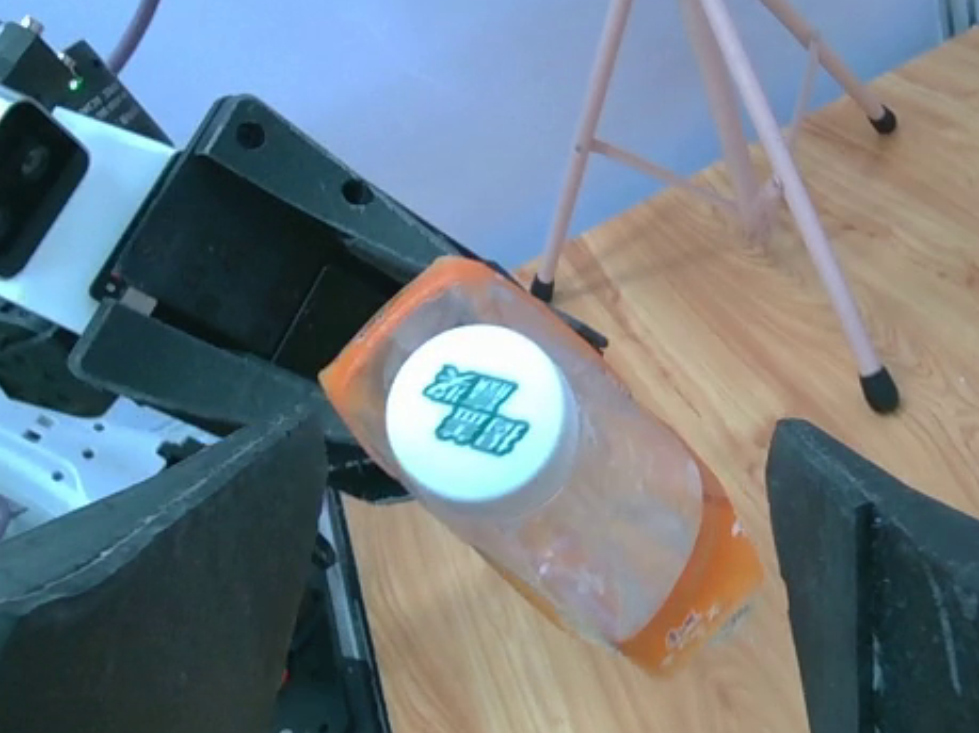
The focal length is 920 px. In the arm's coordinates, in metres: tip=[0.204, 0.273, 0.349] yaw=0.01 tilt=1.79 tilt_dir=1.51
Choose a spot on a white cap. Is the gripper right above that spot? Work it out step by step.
White cap: at (478, 393)
Spot straight below the gripper: (543, 429)
Error right in the image ≈ -0.007 m
Error up in the image ≈ 0.000 m
Image right, in the arm's axes = (cos(yaw), sin(yaw)) = (cos(0.01), sin(0.01)) = (1.000, 0.010)
Image up, in the arm's axes = (-sin(yaw), cos(yaw)) = (-0.010, 1.000)
Move = error right × image right + error up × image up = -0.007 × (1.000, 0.010) + 0.000 × (-0.010, 1.000) = (-0.007, 0.000) m
Target = tip + move = (0.204, 0.273) + (-0.007, 0.000) = (0.197, 0.273) m
Distance to move = √((-0.007)² + 0.000²) = 0.007 m
Lined up (within 0.02 m)? 0.007 < 0.02, so yes
